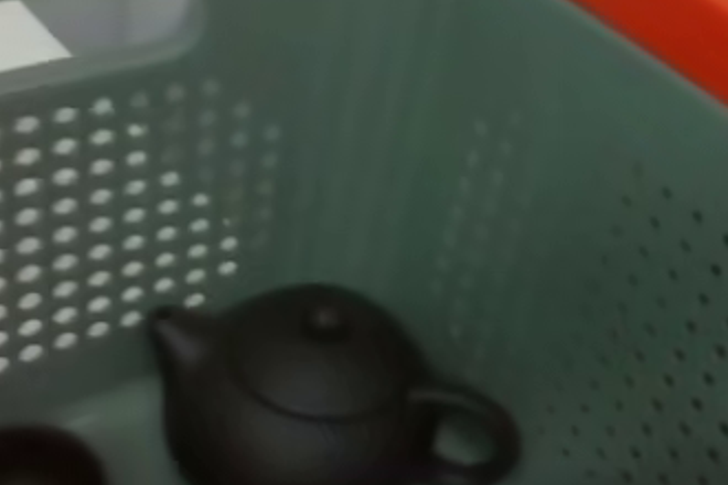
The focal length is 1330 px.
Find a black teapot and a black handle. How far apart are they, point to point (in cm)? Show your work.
Black teapot: pixel (303, 406), depth ≈ 37.3 cm
Black handle: pixel (451, 475), depth ≈ 41.0 cm
Gap across the image ≈ 4.9 cm
Depth gap = 41.0 - 37.3 = 3.7 cm
Total distance = √(gap across the image² + depth gap²) = √(4.9² + 3.7²) = 6.1 cm
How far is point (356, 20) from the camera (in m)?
0.37
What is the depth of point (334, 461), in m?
0.37
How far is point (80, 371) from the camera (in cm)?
40.0
